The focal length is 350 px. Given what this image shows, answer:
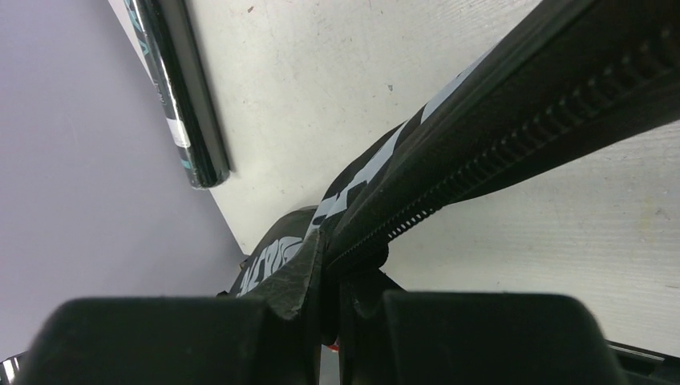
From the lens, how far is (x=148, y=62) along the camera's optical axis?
438 mm

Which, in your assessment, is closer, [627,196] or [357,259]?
[357,259]

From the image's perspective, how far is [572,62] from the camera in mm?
46

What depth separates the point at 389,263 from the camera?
0.395 m

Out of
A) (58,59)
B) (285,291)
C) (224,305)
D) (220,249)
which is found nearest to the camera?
(224,305)

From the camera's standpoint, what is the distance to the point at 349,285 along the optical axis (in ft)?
0.278

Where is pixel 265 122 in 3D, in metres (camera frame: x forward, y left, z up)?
(0.439, 0.091, 0.087)

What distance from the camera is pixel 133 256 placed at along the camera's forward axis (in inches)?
25.81

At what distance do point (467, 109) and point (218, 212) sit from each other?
2.508 feet

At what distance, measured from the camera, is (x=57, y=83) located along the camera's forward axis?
0.557 m

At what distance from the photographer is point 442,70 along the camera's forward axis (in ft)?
0.795

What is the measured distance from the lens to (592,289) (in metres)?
0.239

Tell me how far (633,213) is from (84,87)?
2.425 feet

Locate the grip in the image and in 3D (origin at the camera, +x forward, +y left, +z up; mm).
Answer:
(173, 90), at (458, 217, 134)

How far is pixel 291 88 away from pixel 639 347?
362 mm

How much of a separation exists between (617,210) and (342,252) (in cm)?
19.8

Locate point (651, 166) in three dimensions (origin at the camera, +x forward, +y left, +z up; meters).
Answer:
(0.184, -0.169, 0.014)
